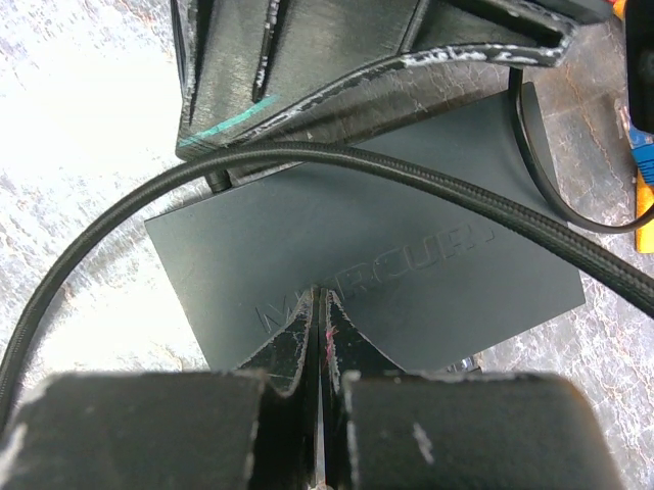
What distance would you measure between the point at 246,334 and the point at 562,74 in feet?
0.613

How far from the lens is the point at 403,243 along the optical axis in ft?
0.522

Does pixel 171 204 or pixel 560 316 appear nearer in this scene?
pixel 171 204

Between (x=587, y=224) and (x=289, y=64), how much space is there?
0.467 ft

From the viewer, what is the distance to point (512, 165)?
16.7 cm

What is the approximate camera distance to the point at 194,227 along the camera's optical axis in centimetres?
14.8

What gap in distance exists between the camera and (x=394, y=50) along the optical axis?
112mm

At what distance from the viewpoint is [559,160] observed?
0.632ft

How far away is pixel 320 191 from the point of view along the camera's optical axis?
15.2cm

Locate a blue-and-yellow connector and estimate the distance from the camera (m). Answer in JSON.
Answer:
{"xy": [642, 174], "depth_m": 0.198}

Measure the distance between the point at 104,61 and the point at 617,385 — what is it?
11.53 inches

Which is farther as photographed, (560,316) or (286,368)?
(560,316)

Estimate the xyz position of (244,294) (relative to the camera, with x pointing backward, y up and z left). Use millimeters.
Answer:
(-152, -19, 31)

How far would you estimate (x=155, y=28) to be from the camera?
155mm

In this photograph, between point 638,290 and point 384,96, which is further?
point 384,96

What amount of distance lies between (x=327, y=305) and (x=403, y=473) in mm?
98

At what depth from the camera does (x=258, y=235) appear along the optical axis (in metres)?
0.151

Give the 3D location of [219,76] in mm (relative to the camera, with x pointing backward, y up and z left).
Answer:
(-126, 54, 34)
